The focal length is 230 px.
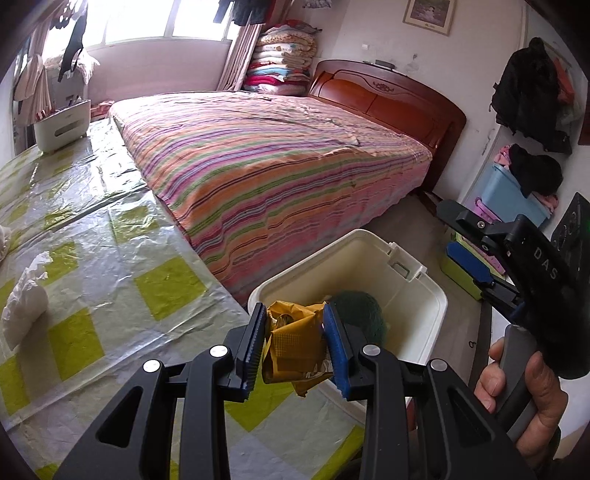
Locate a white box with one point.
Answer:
(62, 125)

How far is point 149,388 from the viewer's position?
0.049m

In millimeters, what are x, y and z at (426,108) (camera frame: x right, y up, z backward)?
(1186, 1282, -1483)

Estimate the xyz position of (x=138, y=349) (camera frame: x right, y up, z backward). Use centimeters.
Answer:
(-12.2, -7.7, -13.3)

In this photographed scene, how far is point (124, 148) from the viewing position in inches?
14.64

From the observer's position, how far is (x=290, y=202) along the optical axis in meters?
0.487

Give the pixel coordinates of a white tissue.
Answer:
[21,306]

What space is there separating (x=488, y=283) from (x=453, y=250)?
2.06 inches

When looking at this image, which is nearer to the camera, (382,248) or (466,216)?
(466,216)

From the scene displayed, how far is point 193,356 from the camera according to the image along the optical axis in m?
0.146

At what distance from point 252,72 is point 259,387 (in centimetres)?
306.2

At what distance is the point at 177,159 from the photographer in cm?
37.2

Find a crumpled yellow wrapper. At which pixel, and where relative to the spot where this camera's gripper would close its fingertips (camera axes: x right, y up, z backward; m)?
[295,347], offset (0.000, -0.008, 0.037)

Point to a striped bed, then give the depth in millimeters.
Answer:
(279,169), 423 millimeters

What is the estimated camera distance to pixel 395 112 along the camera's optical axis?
167.3 cm

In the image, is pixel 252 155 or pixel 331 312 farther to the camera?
pixel 252 155

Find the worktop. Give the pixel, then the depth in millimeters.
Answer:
[122, 280], 170 millimeters

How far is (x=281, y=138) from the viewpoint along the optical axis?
1.789 feet

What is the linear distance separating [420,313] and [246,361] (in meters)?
0.292

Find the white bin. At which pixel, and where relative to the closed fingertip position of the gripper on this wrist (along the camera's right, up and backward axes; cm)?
(413, 295), offset (17.1, -3.0, -16.0)

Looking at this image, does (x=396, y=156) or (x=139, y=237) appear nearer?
(x=139, y=237)

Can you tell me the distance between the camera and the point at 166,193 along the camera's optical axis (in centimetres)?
33.4

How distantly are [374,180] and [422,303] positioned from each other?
24.89 inches
